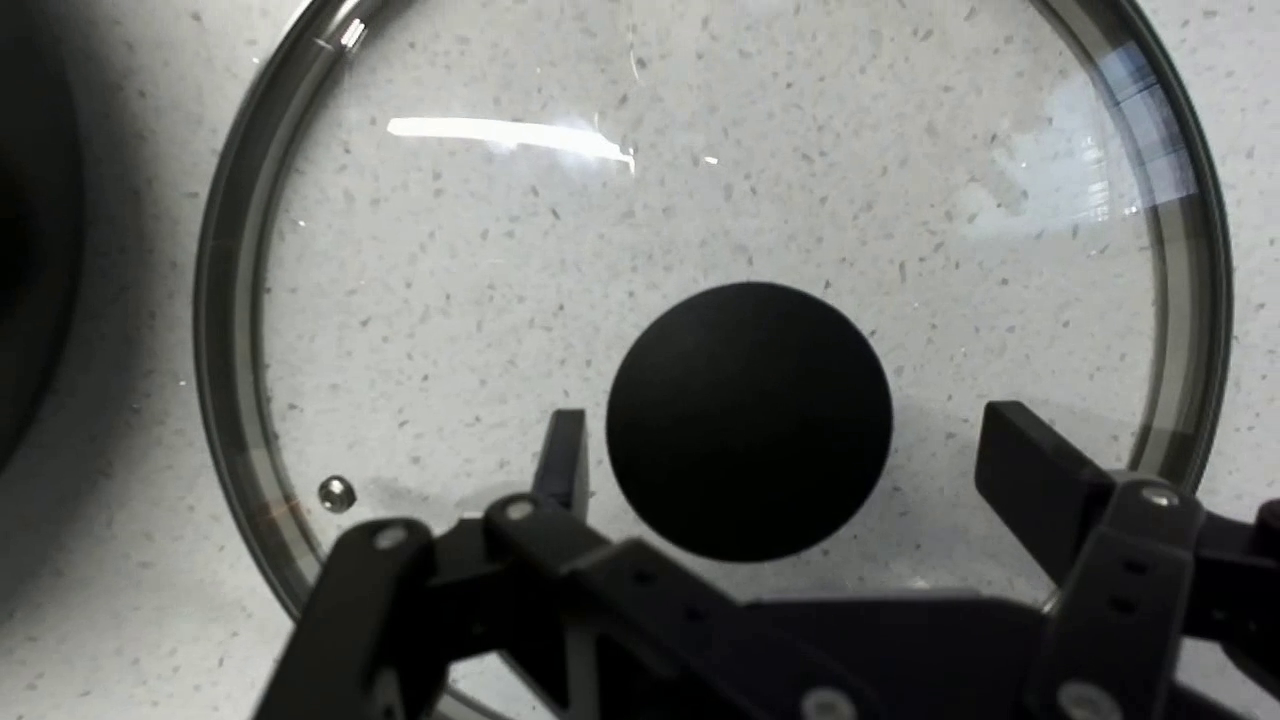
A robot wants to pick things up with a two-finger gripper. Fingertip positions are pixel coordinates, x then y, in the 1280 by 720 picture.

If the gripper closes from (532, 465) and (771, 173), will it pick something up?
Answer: Yes

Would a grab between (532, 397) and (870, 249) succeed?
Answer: Yes

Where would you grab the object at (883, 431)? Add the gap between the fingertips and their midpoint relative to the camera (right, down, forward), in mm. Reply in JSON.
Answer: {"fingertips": [[585, 473], [879, 311]], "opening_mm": 80, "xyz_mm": [20, 10, 174]}

